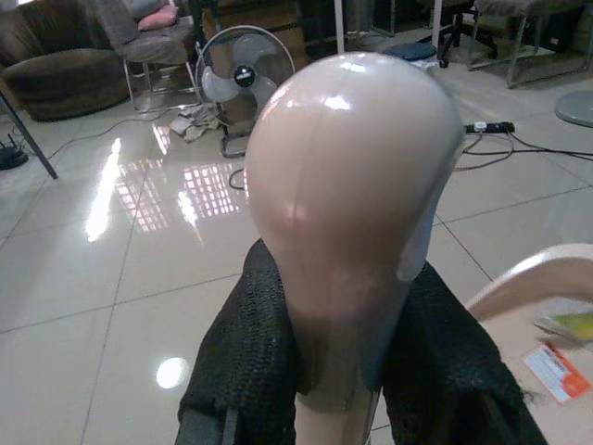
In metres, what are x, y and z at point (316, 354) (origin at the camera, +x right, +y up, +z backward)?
(0.003, -0.023, -0.066)

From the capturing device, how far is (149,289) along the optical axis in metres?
1.10

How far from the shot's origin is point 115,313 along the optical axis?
3.429 ft

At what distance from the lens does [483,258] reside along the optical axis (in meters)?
1.02

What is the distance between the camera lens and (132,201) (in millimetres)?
1508

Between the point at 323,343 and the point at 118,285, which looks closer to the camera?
the point at 323,343

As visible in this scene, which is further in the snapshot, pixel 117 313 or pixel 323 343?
pixel 117 313

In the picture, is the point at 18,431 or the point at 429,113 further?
the point at 18,431

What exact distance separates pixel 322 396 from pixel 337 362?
15 millimetres

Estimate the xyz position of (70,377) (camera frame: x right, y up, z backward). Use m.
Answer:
(-0.556, -0.373, -0.911)

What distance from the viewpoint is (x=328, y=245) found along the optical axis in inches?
2.89

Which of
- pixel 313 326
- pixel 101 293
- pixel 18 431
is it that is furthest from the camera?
pixel 101 293

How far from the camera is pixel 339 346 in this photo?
2.53 inches

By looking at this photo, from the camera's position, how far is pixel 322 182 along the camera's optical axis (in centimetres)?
6.9

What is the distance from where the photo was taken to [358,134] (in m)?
0.07

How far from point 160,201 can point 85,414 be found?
82.2 cm

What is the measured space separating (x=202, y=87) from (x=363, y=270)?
1700 mm

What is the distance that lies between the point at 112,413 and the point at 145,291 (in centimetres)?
34.5

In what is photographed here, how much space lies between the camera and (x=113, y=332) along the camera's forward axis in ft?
3.27

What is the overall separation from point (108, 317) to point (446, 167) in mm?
1146

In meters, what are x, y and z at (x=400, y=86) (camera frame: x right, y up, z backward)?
(0.018, 0.025, -0.069)

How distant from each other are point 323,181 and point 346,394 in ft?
0.14

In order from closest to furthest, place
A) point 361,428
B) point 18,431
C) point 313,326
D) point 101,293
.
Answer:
point 313,326, point 361,428, point 18,431, point 101,293
